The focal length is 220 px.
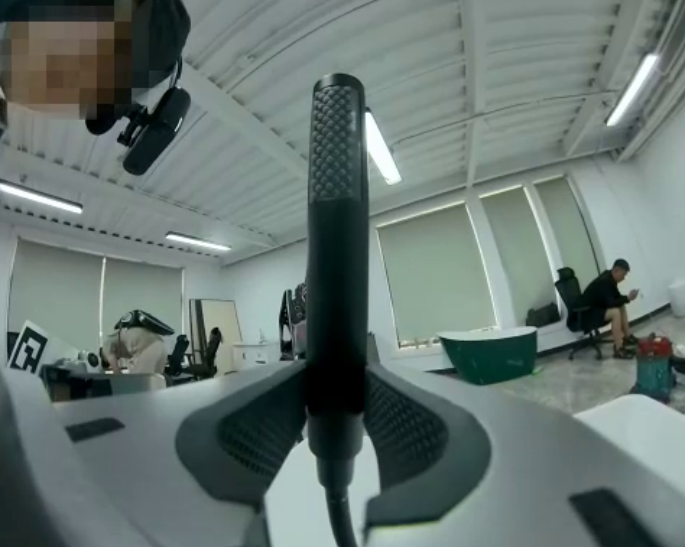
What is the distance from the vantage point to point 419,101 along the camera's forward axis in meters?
1.778

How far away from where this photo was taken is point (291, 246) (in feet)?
15.512

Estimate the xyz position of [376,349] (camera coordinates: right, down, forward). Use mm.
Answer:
(564, 1273, 3550)

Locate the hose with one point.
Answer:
(340,528)

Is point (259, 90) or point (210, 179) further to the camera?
point (210, 179)

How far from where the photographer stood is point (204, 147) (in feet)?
6.216

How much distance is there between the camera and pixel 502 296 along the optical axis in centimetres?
297.7

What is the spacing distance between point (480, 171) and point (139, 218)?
5.763 meters

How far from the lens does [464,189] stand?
332.3cm

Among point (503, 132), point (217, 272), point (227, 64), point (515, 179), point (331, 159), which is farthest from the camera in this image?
point (217, 272)

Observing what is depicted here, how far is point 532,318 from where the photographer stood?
8.805ft

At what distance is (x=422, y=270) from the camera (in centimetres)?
364.8

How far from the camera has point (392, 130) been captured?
2.154 m

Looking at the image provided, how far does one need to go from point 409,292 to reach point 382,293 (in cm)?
47.7

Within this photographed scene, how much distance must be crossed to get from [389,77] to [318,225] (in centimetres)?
225.0

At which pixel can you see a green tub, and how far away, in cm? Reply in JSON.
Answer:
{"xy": [487, 357], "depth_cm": 239.2}

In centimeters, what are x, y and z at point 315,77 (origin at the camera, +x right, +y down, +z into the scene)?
(-21.1, -163.7, 141.2)

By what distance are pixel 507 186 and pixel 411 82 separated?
8.483 feet

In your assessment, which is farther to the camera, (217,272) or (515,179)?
(217,272)
